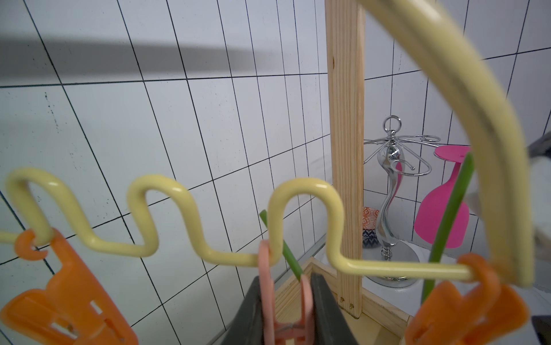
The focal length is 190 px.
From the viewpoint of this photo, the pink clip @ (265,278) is 75 mm away.
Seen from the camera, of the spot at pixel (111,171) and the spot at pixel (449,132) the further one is the spot at pixel (449,132).
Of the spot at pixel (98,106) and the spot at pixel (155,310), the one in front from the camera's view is the spot at pixel (98,106).
